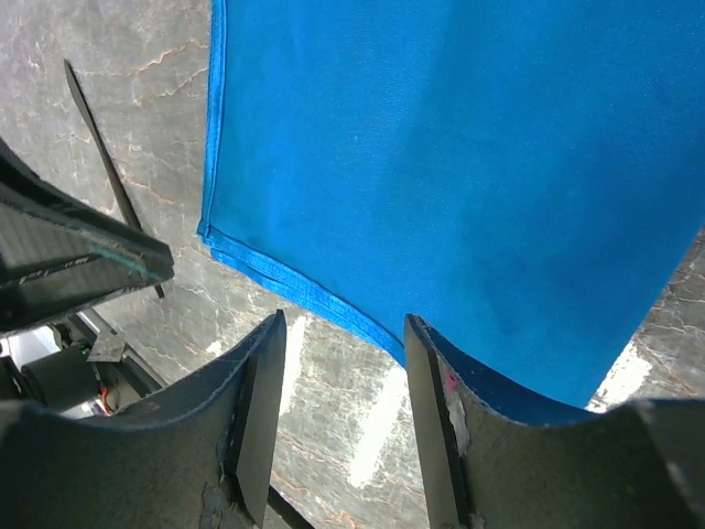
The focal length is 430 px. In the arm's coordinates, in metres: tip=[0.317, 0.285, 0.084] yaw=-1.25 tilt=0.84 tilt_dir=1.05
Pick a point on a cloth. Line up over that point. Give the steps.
Cloth: pixel (480, 168)
Where the gripper would land: (433, 276)
Gap right in the image ≈ 0.019 m
Gap up in the image ≈ 0.051 m
Image right, in the arm's axes = (cos(yaw), sin(yaw)) = (cos(-1.25), sin(-1.25)) = (0.315, -0.949)
Image up, in the arm's axes = (-sin(yaw), cos(yaw)) = (0.949, 0.315)
Move = gap right * image right + gap up * image up = 0.019 * (0.315, -0.949) + 0.051 * (0.949, 0.315) = (0.054, -0.002) m
Target = tip + move = (0.317, 0.285) + (0.054, -0.002) = (0.371, 0.283) m
Length of the move = sqrt(0.054^2 + (-0.002)^2) = 0.054 m
Lined up to begin with (within 0.02 m)? 0.054 >= 0.02, so no
